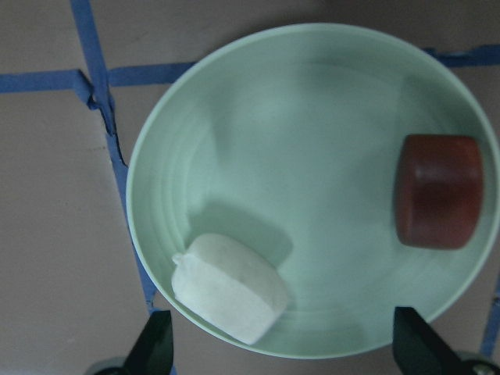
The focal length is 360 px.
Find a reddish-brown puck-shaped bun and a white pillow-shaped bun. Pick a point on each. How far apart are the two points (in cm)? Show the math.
Reddish-brown puck-shaped bun: at (438, 192), depth ≈ 16.7 cm
White pillow-shaped bun: at (230, 287), depth ≈ 19.1 cm
Gap in the image plane ≈ 11.0 cm
Depth gap = 19.1 - 16.7 = 2.4 cm
Total distance = √(gap in the image plane² + depth gap²) = √(11.0² + 2.4²) = 11.3 cm
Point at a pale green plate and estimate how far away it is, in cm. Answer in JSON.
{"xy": [312, 94], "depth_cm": 18.6}
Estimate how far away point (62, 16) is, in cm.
18.0
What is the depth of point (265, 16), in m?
0.178
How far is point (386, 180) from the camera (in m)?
0.207
